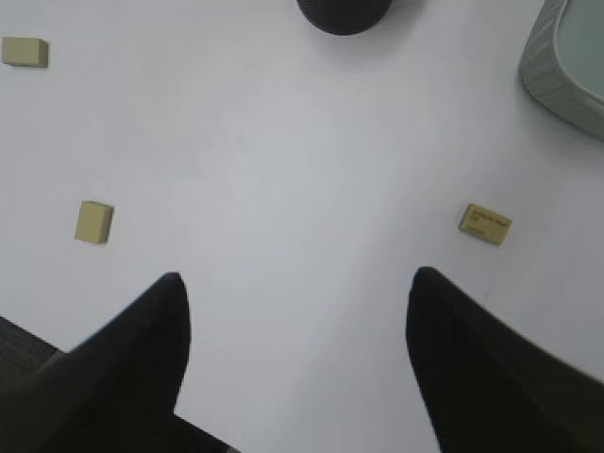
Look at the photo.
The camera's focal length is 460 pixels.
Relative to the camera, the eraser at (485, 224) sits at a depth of 347mm.
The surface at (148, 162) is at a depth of 378mm.
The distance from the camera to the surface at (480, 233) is 347mm.
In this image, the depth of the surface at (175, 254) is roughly 380mm.
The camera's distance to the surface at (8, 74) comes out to 385mm.
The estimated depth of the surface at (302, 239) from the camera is 370mm.
